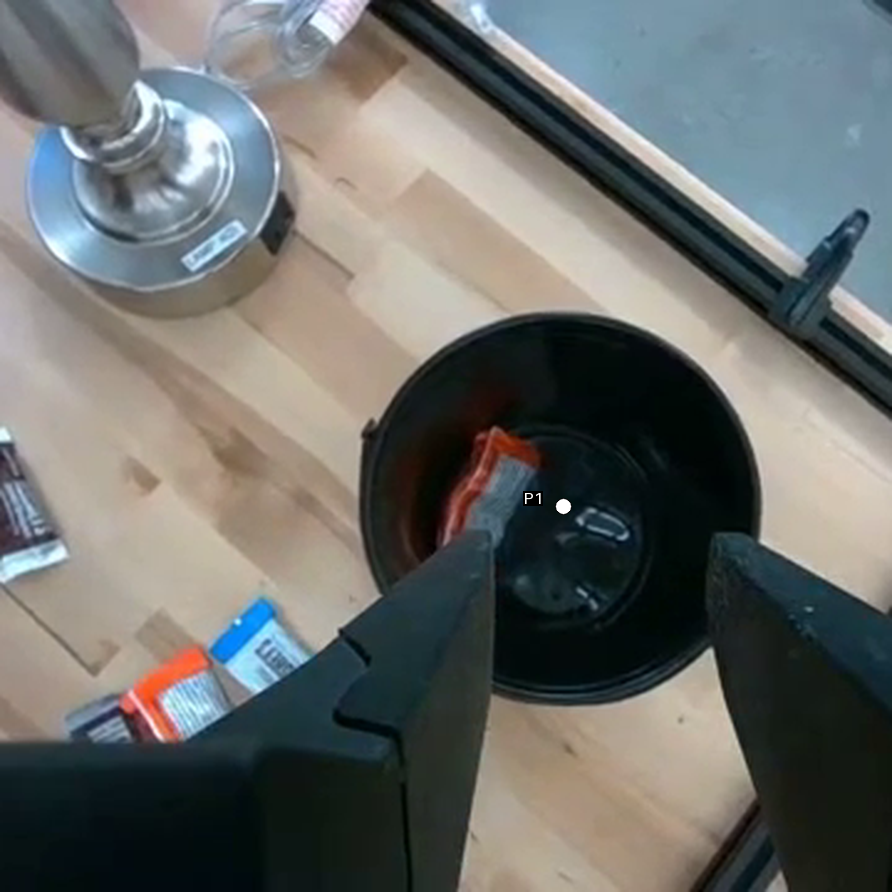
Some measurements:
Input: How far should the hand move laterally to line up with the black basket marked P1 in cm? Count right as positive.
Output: -0.4
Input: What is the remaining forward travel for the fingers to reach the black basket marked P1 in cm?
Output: 27.9
